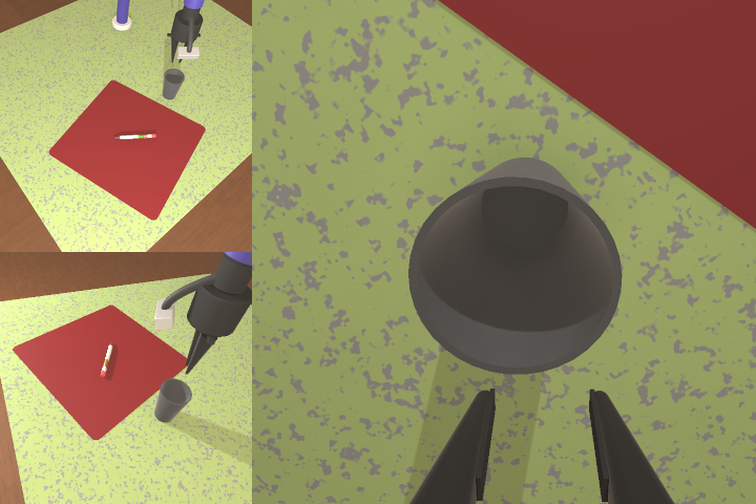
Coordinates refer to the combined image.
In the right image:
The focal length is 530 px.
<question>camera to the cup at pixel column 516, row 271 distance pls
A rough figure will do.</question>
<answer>Roughly 10 in</answer>
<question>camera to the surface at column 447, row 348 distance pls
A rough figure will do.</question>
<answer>Roughly 8 in</answer>
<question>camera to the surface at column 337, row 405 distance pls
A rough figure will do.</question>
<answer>Roughly 13 in</answer>
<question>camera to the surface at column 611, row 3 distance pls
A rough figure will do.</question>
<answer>Roughly 10 in</answer>
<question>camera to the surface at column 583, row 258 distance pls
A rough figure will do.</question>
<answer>Roughly 9 in</answer>
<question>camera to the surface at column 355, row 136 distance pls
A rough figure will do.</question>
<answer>Roughly 11 in</answer>
